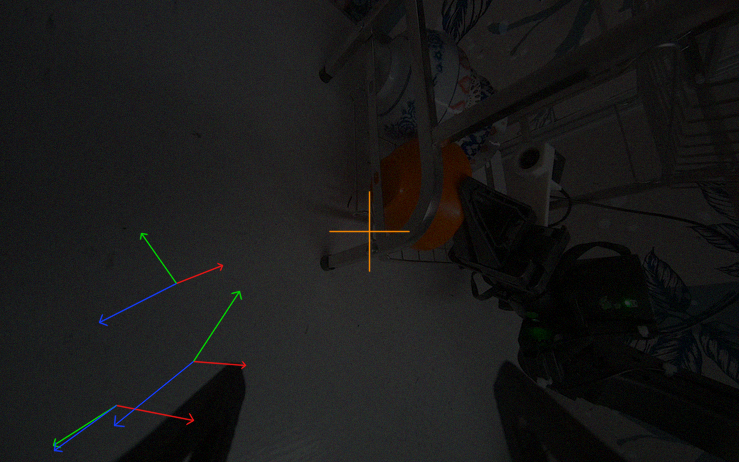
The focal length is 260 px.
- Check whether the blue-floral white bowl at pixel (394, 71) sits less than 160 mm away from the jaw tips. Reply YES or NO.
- NO
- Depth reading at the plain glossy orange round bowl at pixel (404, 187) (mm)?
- 224 mm
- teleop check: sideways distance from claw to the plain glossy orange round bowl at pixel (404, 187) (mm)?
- right 34 mm
